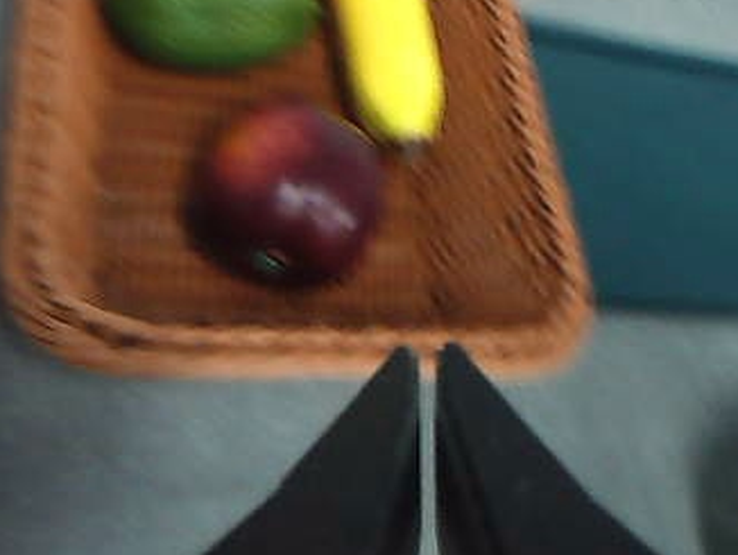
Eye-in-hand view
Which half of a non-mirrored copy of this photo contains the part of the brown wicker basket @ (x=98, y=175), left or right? Left
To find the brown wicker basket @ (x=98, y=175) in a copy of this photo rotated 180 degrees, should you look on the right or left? Right
